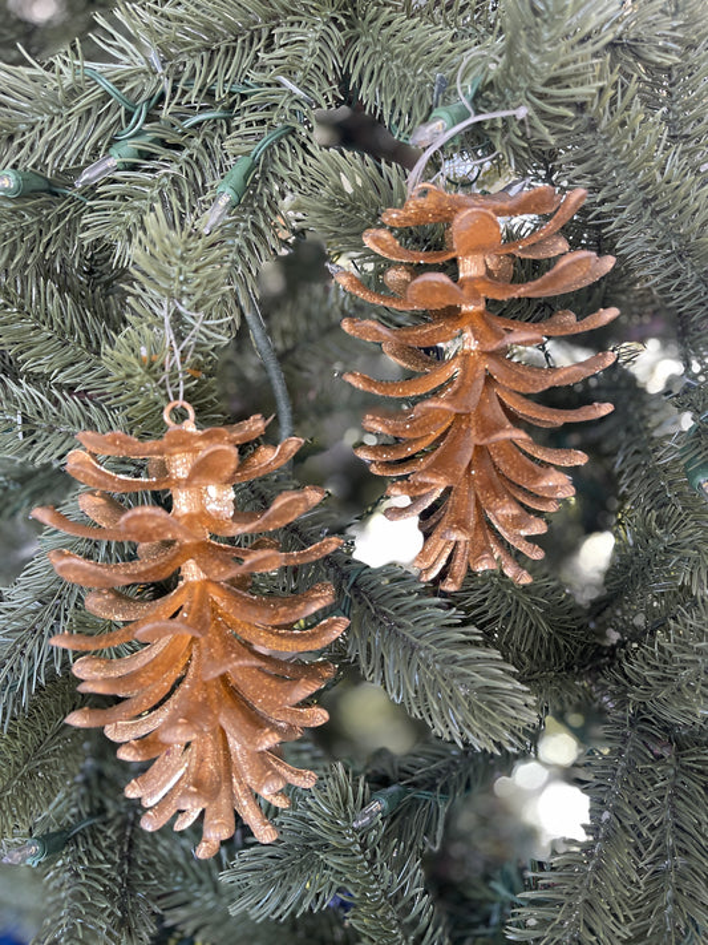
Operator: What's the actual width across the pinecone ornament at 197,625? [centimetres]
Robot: 7.2 centimeters
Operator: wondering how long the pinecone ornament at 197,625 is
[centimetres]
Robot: 11.2 centimeters
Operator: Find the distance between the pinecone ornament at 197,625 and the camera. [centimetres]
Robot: 26.2 centimeters
